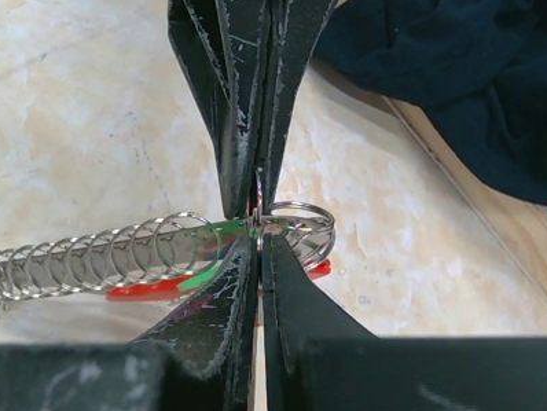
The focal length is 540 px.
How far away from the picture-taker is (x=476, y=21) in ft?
1.348

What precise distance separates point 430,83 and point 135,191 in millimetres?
241

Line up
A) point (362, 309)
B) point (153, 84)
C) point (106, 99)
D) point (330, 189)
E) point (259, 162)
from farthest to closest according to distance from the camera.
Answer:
point (330, 189) → point (362, 309) → point (153, 84) → point (106, 99) → point (259, 162)

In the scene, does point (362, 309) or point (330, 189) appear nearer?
point (362, 309)

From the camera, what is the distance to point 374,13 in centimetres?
42.0

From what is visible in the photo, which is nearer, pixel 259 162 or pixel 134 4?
pixel 259 162

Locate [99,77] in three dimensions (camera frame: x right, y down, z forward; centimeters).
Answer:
(-10.6, -7.8, 32.5)

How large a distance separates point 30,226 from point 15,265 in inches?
2.92

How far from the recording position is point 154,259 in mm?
176

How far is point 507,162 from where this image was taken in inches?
16.51

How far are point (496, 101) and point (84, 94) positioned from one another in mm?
318

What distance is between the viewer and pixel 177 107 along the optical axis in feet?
1.145

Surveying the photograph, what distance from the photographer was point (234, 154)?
0.158 m

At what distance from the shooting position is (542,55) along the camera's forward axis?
416mm

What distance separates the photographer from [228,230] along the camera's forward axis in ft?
0.551

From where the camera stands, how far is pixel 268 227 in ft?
0.550

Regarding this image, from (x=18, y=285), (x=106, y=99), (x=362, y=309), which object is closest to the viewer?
(x=18, y=285)

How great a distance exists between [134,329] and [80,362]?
263 millimetres

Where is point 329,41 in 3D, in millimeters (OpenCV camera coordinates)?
(44, -128, 415)

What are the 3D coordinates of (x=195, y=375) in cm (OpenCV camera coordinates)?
(-0.5, 1.1, 3.5)

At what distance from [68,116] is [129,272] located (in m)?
0.160

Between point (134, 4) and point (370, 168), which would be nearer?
point (134, 4)
